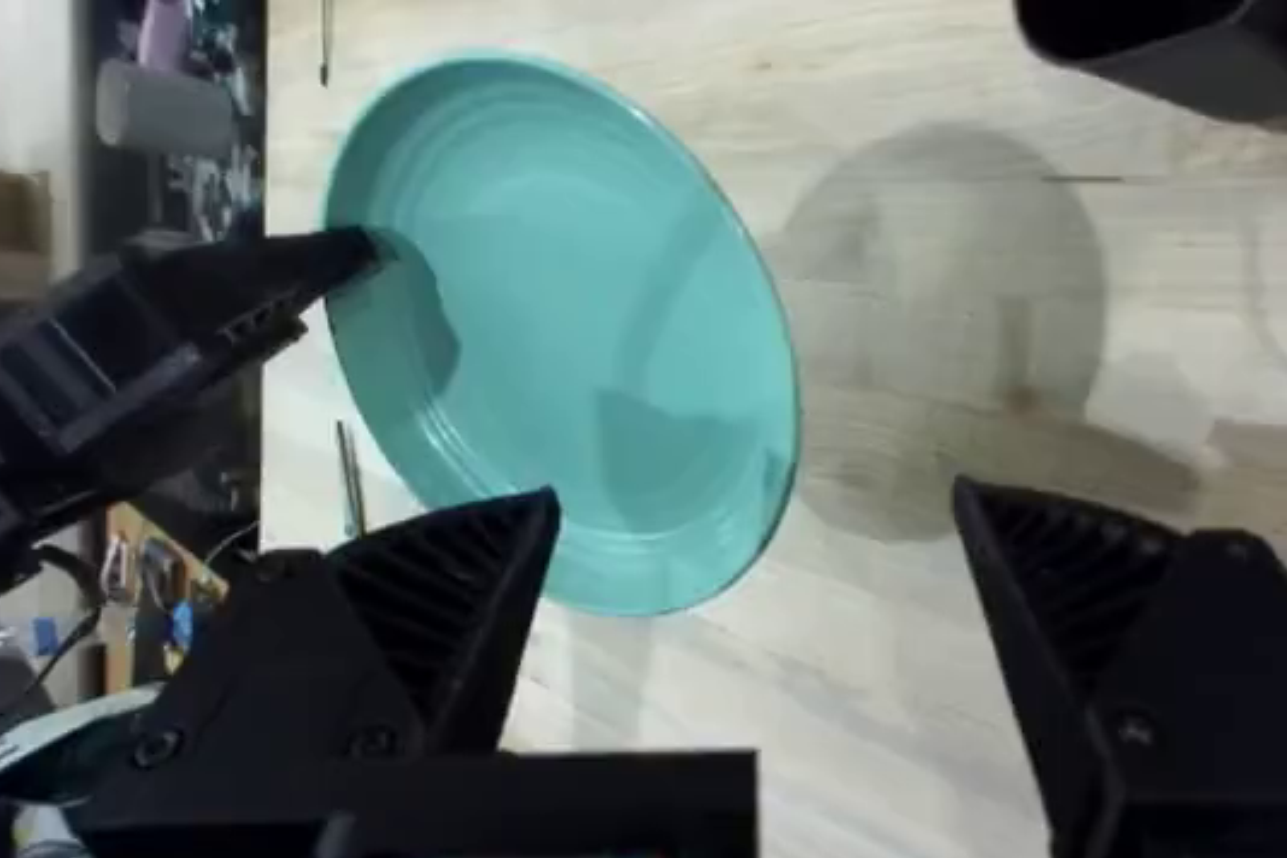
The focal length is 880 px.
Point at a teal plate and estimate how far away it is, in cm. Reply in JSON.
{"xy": [565, 345], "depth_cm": 28.3}
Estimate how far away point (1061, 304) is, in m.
0.337
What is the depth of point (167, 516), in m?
1.568
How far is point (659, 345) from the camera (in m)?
0.261
